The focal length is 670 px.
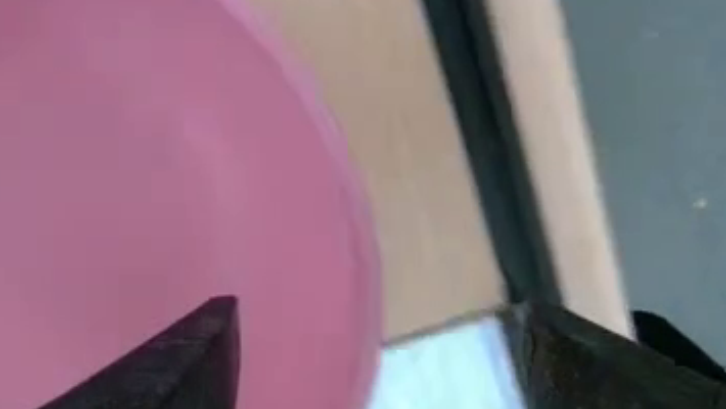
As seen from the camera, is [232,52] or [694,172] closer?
[232,52]

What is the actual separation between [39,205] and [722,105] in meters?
1.142

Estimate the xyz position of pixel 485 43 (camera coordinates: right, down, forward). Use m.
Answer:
(0.034, -0.044, 0.188)

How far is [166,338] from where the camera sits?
87 millimetres

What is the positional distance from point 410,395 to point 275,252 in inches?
3.81

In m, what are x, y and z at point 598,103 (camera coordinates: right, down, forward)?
(0.371, -0.160, 1.087)

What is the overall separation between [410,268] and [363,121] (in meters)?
0.045

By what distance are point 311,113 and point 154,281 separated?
0.222 ft

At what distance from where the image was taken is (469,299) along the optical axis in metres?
0.196

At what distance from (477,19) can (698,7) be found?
1023 mm

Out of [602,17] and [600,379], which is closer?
[600,379]

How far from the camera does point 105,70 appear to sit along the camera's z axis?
168mm

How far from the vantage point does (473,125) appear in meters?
0.189

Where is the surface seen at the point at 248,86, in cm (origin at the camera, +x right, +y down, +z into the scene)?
(-3.0, -3.0, 17.0)

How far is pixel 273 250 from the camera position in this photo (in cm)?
18.3

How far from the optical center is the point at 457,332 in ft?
0.761

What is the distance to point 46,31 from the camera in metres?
0.162

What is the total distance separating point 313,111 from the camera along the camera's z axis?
17.0 cm

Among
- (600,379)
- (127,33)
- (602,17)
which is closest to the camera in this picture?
(600,379)

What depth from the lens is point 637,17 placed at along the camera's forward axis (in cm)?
105.2

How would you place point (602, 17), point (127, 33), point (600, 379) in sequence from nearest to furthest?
point (600, 379), point (127, 33), point (602, 17)

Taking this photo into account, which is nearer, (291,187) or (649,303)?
(291,187)

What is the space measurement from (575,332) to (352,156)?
0.098 metres
